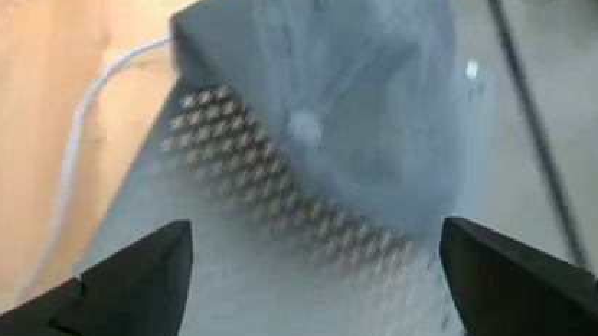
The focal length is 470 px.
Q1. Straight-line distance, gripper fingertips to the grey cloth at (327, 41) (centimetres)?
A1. 11.3 cm

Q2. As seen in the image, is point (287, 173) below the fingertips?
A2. no

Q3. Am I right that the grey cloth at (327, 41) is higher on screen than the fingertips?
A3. yes

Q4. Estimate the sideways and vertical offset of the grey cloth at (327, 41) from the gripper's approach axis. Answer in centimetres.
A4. 1.5 cm right, 3.3 cm up

